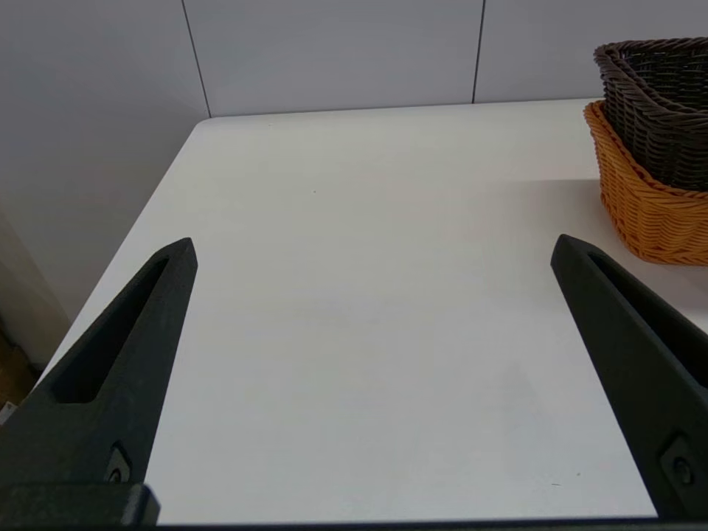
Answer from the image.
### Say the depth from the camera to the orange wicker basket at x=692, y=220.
0.391m

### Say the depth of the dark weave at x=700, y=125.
0.359m

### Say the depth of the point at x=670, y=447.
0.081m

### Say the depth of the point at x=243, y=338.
0.380m

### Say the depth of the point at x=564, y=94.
0.728m

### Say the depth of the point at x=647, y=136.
0.390m

